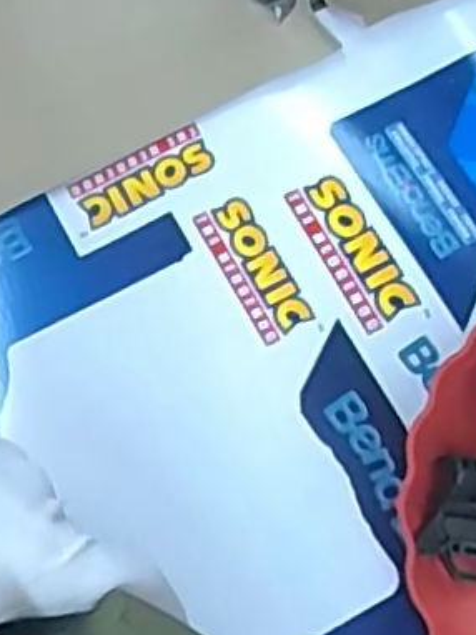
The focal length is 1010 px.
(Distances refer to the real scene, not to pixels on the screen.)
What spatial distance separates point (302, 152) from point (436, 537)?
21.2cm

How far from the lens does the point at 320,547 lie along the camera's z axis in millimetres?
501

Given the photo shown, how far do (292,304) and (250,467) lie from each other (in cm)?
8.6

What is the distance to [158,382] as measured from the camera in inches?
20.50

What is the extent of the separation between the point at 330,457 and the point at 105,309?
136 millimetres

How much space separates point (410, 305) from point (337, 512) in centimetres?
11.2

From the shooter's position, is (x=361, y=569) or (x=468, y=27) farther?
(x=468, y=27)

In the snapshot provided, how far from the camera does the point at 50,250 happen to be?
532 mm

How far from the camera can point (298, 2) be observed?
0.581 m

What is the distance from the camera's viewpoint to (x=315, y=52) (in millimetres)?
575

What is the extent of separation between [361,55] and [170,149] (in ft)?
0.401

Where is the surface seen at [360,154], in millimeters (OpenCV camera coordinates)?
(67, -90, 560)

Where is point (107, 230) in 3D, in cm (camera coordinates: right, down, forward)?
(-7.0, -4.6, 53.7)

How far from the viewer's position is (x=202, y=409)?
1.706 feet

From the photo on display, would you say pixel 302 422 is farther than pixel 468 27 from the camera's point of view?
No

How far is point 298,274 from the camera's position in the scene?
0.535m

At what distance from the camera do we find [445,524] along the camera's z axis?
19.00 inches

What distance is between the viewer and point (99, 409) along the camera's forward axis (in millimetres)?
514

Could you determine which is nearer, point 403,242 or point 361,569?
point 361,569

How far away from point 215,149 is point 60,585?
1.062 feet

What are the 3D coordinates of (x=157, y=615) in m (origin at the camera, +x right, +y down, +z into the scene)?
(-0.022, 0.080, 0.276)
